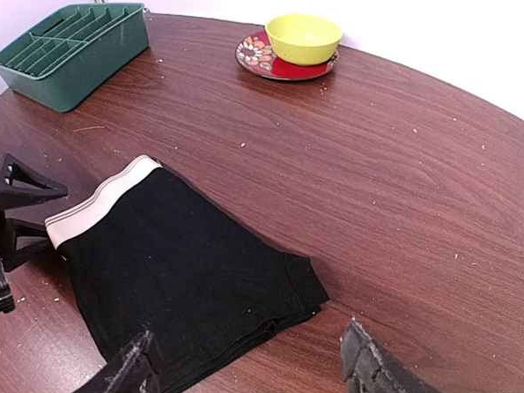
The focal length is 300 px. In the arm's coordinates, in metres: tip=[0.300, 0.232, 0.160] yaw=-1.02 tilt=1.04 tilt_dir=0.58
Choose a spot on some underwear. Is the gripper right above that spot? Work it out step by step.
Underwear: pixel (160, 262)
Where the gripper would land: (262, 364)
Gap right in the picture ≈ -0.090 m
Gap up in the picture ≈ 0.090 m
Picture right, in the arm's axes = (cos(yaw), sin(yaw)) = (cos(-1.02), sin(-1.02)) = (0.523, -0.852)
Picture up, in the arm's axes = (-sin(yaw), cos(yaw)) = (0.852, 0.523)
Move = gap right * picture right + gap up * picture up = -0.090 * (0.523, -0.852) + 0.090 * (0.852, 0.523) = (0.030, 0.124) m
New position = tip + move = (0.300, 0.232) + (0.030, 0.124) = (0.330, 0.356) m
Length of the move = sqrt(0.030^2 + 0.124^2) = 0.128 m
Lined up (within 0.02 m)? 0.128 >= 0.02, so no
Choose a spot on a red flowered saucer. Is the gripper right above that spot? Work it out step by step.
Red flowered saucer: pixel (254, 55)
Where the gripper would land: (262, 364)
Gap right in the picture ≈ 0.008 m, ignoring height (the point only appears left of the landing spot because of the viewpoint)
Gap up in the picture ≈ 0.419 m
Picture right, in the arm's axes = (cos(yaw), sin(yaw)) = (cos(-1.02), sin(-1.02)) = (0.523, -0.852)
Picture up, in the arm's axes = (-sin(yaw), cos(yaw)) = (0.852, 0.523)
Move = gap right * picture right + gap up * picture up = 0.008 * (0.523, -0.852) + 0.419 * (0.852, 0.523) = (0.361, 0.212) m
New position = tip + move = (0.300, 0.232) + (0.361, 0.212) = (0.661, 0.444) m
Length of the move = sqrt(0.361^2 + 0.212^2) = 0.419 m
Lined up (within 0.02 m)? 0.419 >= 0.02, so no
